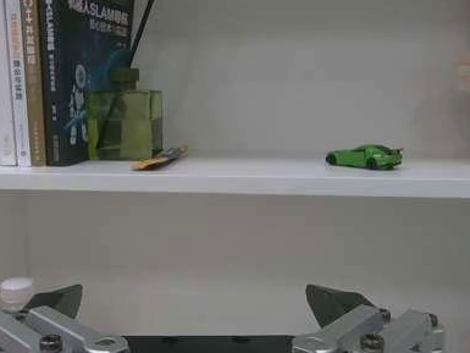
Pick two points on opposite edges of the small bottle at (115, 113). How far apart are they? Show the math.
Physical size: about 9.6 cm
Opposite edges: (87, 113), (161, 113)
Apparent size = 161 - 87 = 74 px
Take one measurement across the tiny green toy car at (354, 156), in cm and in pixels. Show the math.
Physical size: about 7.8 cm
Opposite edges: (326, 156), (401, 156)
Apparent size = 401 - 326 = 75 px
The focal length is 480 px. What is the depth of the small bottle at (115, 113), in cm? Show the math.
Distance = focal length * physical size / apparent size = 480 * 9.6 / 74 = 62.3 cm
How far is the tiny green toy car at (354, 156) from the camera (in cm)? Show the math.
Distance = focal length * physical size / apparent size = 480 * 7.8 / 75 = 49.9 cm
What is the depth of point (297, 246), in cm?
72.0
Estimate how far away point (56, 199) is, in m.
0.786
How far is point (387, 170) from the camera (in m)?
0.501
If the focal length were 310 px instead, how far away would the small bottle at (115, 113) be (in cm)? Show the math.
Distance = focal length * physical size / apparent size = 310 * 9.6 / 74 = 40.2 cm
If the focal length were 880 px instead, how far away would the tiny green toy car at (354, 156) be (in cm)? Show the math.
Distance = focal length * physical size / apparent size = 880 * 7.8 / 75 = 91.5 cm
